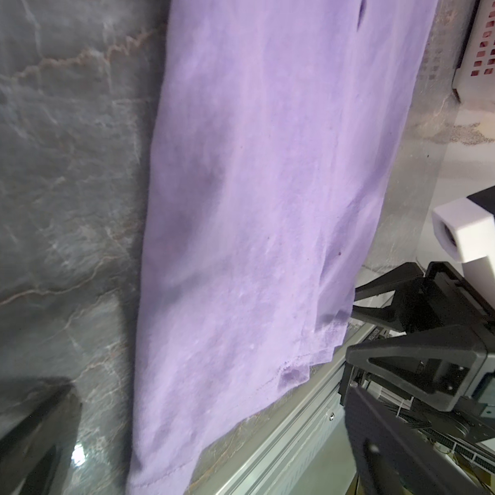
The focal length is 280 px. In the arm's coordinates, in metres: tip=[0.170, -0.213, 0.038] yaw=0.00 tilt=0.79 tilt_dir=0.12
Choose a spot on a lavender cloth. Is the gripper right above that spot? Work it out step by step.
Lavender cloth: at (287, 86)
Where the gripper would land: (168, 366)
Gap right in the image ≈ 0.060 m
Gap up in the image ≈ 0.095 m
Image right, in the arm's axes = (cos(yaw), sin(yaw)) = (cos(0.00), sin(0.00)) = (1.000, 0.000)
Image up, in the arm's axes = (-sin(yaw), cos(yaw)) = (0.000, 1.000)
Move = gap right × image right + gap up × image up = 0.060 × (1.000, 0.000) + 0.095 × (0.000, 1.000) = (0.060, 0.095) m
New position = tip + move = (0.170, -0.213) + (0.060, 0.095) = (0.230, -0.118) m
Length of the move = √(0.060² + 0.095²) = 0.112 m
Lined up (within 0.02 m)? 0.112 ≥ 0.02, so no
